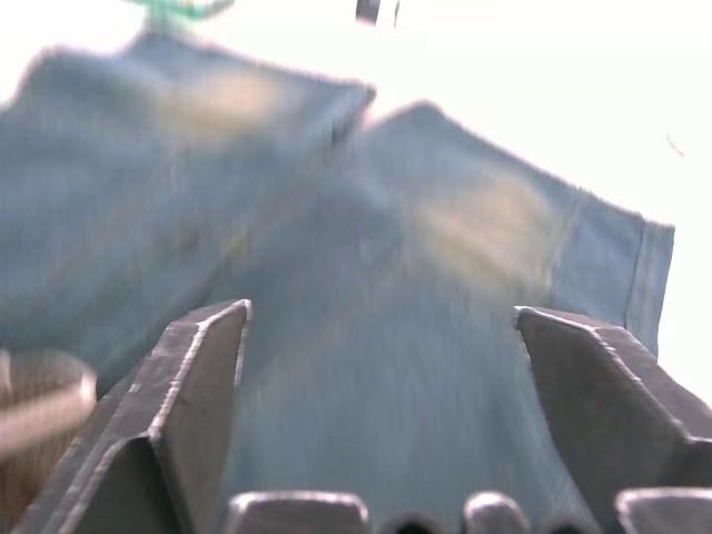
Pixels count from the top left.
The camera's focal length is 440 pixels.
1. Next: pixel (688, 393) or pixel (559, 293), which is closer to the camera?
pixel (688, 393)
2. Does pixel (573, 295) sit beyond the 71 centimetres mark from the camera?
No.
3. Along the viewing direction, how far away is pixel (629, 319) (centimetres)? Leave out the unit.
30.7
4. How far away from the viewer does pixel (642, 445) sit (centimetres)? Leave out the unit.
6.5
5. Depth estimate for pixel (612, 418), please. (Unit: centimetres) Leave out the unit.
7.1
